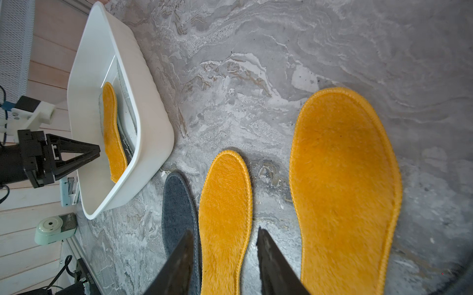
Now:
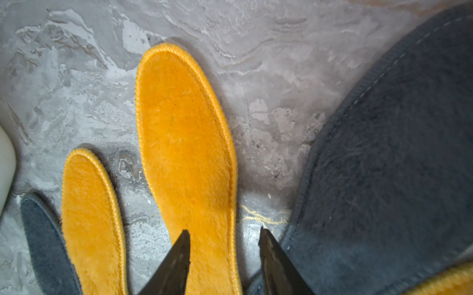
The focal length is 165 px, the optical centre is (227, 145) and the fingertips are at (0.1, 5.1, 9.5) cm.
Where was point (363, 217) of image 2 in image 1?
out of view
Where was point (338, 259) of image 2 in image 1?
out of view
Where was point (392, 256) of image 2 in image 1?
out of view
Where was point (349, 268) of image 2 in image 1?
out of view
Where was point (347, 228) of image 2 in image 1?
out of view
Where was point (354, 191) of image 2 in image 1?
out of view
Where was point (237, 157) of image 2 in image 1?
[402, 194]
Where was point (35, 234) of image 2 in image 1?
[172, 203]
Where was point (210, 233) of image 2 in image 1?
[358, 254]
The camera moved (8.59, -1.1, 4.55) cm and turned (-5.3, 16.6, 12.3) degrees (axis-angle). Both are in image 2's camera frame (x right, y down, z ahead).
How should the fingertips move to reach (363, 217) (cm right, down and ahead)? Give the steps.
Same point in image 1: out of view, so can't triangulate
Depth by eye ≈ 9.3 cm
Right of the camera ≈ 7.7 cm
Down from the camera ≈ 3.8 cm
From the fingertips = (right, down, depth) − fingertips = (7.7, 3.8, 9.3) − (0.1, 5.1, 9.5) = (7.6, -1.3, -0.2) cm
Between the fingers? no
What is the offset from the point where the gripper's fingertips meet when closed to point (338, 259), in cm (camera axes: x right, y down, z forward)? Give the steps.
Same point in image 1: out of view, so can't triangulate
Depth by eye ≈ 10.0 cm
Right of the camera ≈ 6.8 cm
Down from the camera ≈ 6.4 cm
From the fingertips = (right, down, depth) − fingertips = (6.8, 6.4, 10.0) − (0.1, 5.1, 9.5) = (6.7, 1.3, 0.5) cm
Between the fingers? no
